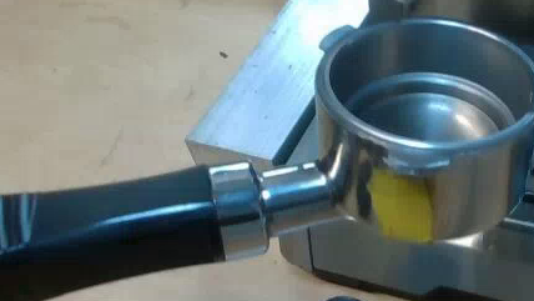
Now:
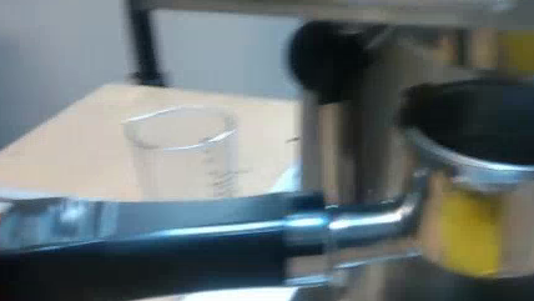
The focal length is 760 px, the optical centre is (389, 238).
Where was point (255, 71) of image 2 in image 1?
out of view
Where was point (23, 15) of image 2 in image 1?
out of view
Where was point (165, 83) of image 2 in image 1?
out of view
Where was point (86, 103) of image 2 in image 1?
out of view
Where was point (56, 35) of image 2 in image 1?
out of view
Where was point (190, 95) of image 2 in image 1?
out of view
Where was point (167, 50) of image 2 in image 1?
out of view
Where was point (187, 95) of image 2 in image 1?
out of view
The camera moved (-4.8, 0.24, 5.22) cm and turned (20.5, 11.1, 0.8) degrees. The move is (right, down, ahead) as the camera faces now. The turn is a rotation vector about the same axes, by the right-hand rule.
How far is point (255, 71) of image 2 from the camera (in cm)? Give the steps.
In image 1: out of view, so can't triangulate
Depth ≈ 115.2 cm
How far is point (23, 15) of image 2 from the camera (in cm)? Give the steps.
In image 1: out of view, so can't triangulate
Depth ≈ 114.2 cm
